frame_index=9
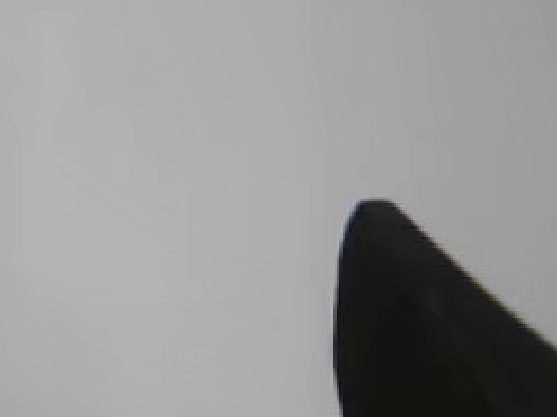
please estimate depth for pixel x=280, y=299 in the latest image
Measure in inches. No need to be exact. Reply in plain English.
Depth: 15in.
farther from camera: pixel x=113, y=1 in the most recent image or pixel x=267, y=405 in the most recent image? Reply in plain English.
Pixel x=113, y=1 in the most recent image is further.
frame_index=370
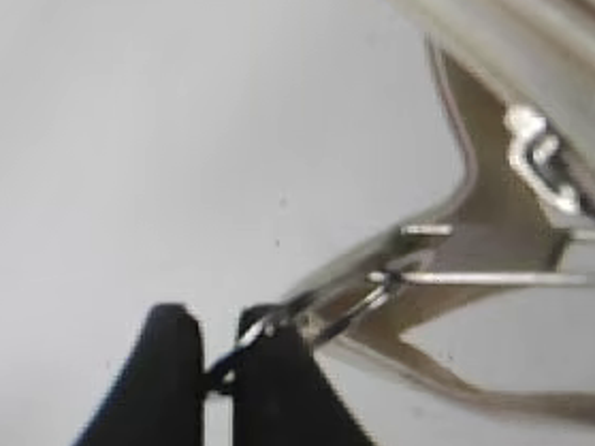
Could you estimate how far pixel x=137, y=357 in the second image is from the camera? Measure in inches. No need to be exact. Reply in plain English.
The camera is 4in from pixel x=137, y=357 in the second image.
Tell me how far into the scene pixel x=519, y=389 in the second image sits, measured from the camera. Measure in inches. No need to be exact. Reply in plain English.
That's 8in.
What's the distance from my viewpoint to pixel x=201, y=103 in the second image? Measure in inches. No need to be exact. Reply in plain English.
Somewhere near 10in.
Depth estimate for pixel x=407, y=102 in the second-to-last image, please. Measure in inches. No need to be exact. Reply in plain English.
That's 16in.
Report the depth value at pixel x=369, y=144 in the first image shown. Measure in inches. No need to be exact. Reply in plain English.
16in or so.
